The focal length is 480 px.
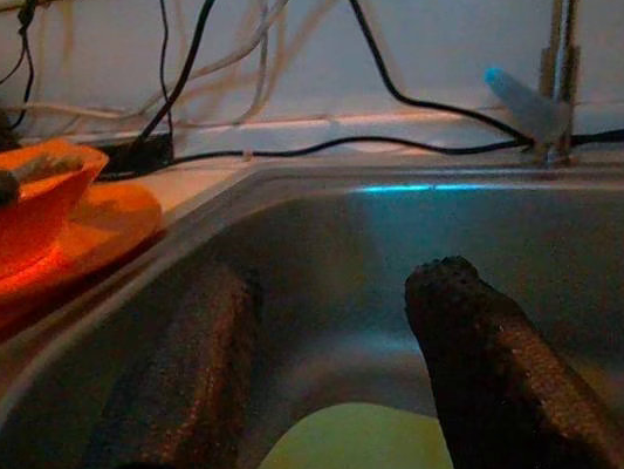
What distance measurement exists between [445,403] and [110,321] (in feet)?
0.686

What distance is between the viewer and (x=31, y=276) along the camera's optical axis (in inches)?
10.98

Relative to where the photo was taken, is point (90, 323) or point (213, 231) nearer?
point (90, 323)

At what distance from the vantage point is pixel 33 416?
193 millimetres

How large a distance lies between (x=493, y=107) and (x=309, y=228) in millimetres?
199

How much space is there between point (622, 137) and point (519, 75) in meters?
0.100

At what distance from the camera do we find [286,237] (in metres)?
0.385

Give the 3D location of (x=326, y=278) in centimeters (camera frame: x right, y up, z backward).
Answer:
(1.1, -3.8, -40.3)

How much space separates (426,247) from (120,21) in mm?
416

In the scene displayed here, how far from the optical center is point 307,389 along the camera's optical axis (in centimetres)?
39.3

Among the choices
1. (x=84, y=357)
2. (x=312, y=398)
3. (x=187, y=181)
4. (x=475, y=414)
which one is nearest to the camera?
(x=475, y=414)

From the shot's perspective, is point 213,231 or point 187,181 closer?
point 213,231

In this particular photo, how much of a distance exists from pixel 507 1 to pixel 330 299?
28.8 centimetres

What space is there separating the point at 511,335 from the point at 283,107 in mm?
460

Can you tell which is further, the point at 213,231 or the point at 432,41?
the point at 432,41

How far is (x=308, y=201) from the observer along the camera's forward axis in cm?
39.4

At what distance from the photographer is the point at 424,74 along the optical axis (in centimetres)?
43.0

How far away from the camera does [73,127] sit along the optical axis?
600 millimetres

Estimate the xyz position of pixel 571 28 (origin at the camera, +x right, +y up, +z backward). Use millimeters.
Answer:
(190, 150, -341)

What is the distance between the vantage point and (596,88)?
39.9 centimetres

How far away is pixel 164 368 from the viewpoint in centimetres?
6.3

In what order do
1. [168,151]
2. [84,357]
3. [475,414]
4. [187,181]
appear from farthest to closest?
[168,151], [187,181], [84,357], [475,414]

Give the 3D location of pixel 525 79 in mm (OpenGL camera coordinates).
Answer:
(184, 134, -403)
